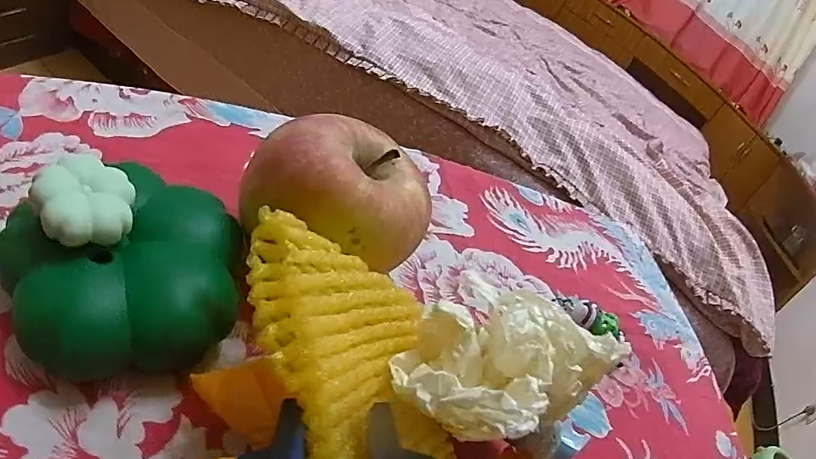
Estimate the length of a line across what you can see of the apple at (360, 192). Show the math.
Actual size ~ 7.0 cm
Endpoints: (249, 160), (430, 213)
Apparent size = sqrt((430 - 249)**2 + (213 - 160)**2) = 189 px
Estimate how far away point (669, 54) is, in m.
2.026
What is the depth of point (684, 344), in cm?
29.8
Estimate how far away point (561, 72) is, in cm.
100.1
